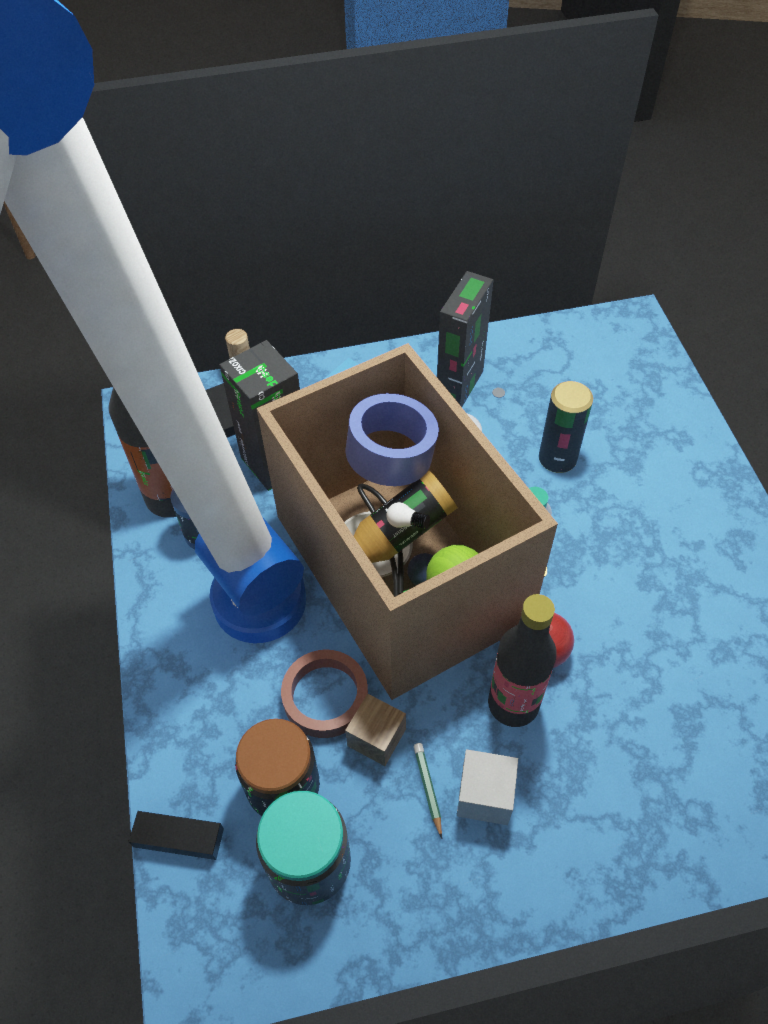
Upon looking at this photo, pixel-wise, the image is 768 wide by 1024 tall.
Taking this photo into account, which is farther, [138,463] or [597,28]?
[597,28]

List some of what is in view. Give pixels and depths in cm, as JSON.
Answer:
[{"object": "block", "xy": [376, 729], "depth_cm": 99.7}]

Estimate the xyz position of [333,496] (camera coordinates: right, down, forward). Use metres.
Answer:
(-0.068, -0.021, 1.228)

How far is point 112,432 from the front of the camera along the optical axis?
130.2 centimetres

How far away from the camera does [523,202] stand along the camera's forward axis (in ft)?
4.940

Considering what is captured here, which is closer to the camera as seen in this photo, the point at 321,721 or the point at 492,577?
the point at 492,577

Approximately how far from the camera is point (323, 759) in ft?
3.377

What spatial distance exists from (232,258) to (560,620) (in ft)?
2.647

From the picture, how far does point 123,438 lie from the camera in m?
1.091

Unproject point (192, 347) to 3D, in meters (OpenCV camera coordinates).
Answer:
(-0.336, -0.288, 1.603)

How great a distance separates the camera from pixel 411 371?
3.571 feet

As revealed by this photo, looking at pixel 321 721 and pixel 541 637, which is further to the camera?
pixel 321 721

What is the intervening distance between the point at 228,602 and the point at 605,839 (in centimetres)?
50.4

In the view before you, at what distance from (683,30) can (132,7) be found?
7.043 feet

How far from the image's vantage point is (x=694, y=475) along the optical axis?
4.087ft

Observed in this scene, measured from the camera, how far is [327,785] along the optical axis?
101.3 centimetres

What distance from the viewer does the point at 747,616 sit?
1124 millimetres

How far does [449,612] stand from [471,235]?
81.3 cm
